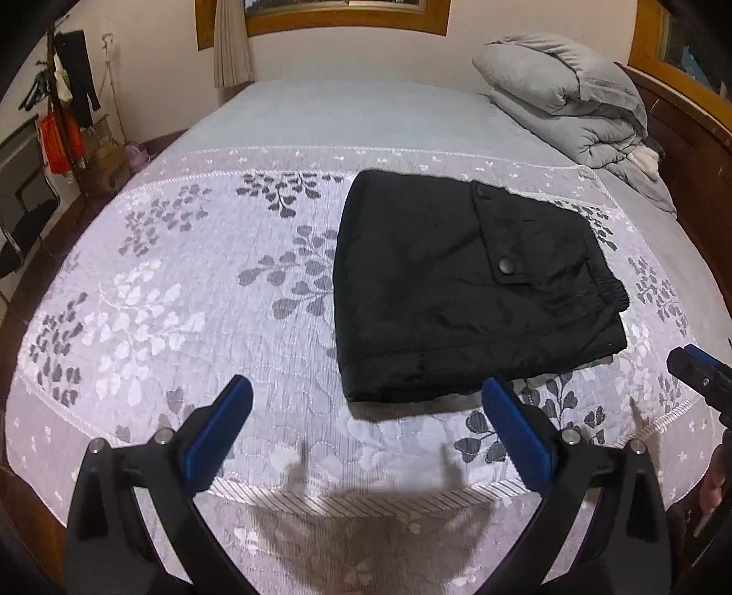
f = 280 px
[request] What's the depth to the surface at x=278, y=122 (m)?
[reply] 0.667 meters
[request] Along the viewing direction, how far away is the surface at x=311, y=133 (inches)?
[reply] 24.1 inches
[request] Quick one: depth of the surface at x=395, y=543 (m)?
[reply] 0.156 meters
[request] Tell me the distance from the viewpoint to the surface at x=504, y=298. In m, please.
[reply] 0.209 meters
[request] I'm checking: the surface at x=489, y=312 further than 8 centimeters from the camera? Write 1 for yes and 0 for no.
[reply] 1
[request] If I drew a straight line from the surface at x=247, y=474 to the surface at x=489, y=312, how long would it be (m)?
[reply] 0.228 meters
